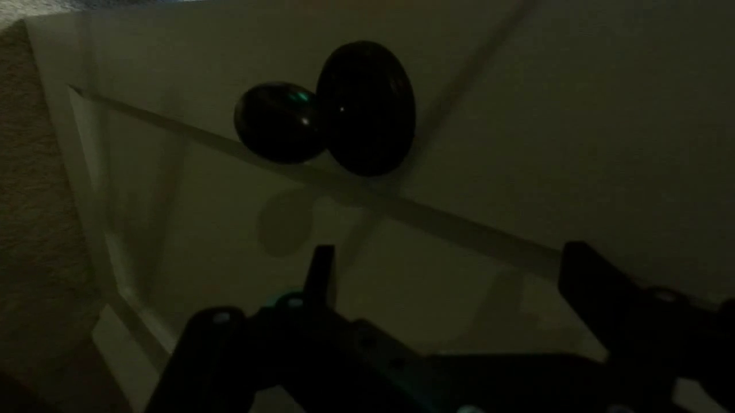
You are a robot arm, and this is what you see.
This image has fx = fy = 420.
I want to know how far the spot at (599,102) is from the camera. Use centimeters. About 14.4 cm.
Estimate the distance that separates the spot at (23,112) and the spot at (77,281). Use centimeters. Roughly 37.5 cm.
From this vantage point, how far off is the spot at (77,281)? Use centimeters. It's roughly 94.4 cm from the lens.
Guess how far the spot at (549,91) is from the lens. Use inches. Close to 6.0 in.
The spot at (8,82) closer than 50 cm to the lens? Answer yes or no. No
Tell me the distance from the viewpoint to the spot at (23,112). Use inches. The depth is 31.7 in.
